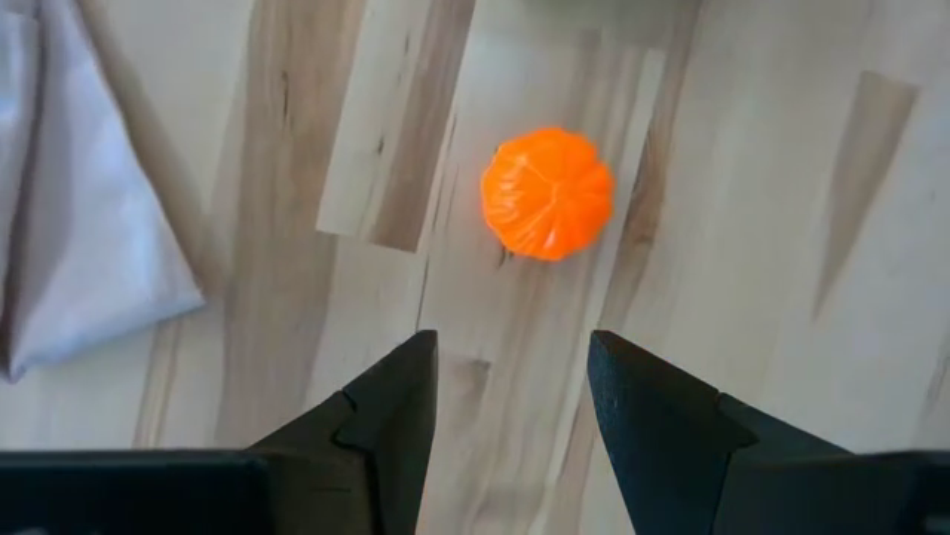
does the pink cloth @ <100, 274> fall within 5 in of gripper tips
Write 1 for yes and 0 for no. 0
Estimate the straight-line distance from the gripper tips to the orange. Around 3.6 in, I'd say.
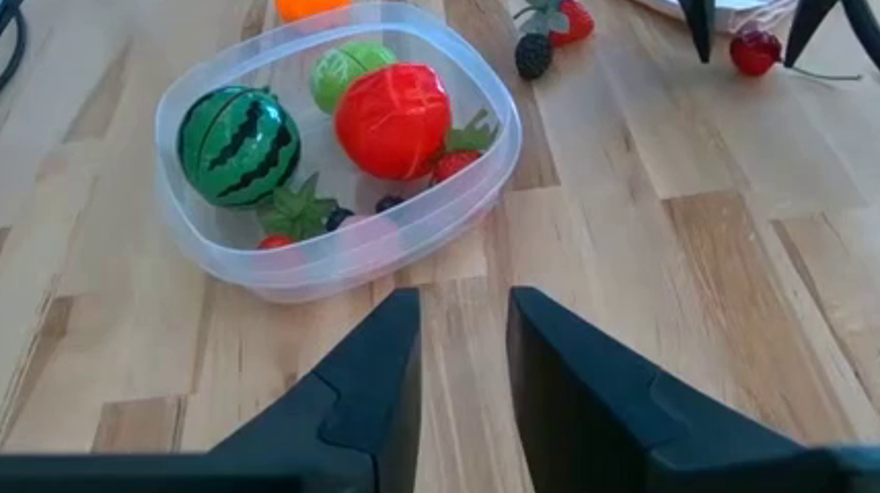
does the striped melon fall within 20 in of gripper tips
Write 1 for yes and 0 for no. 1
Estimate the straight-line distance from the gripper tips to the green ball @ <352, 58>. Around 10.5 in, I'd say.
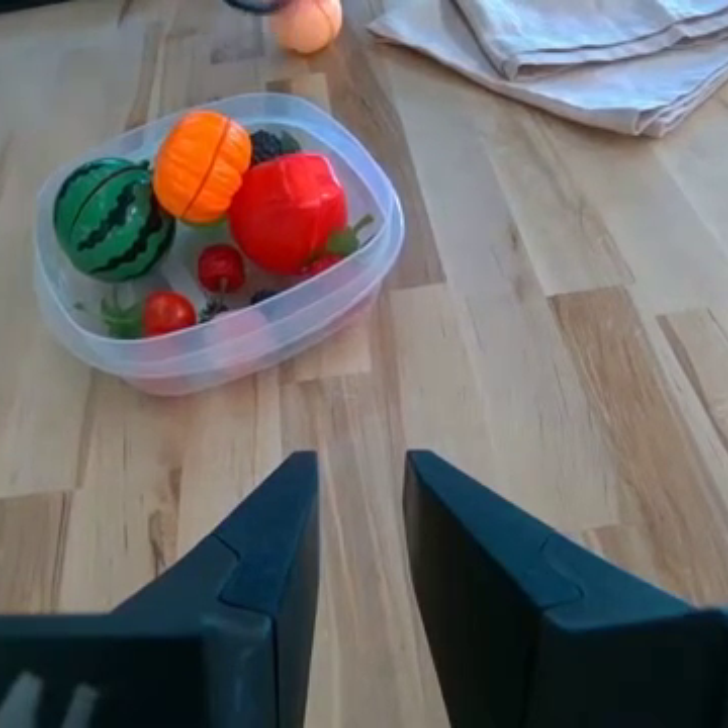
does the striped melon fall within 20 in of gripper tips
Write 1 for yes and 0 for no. 1
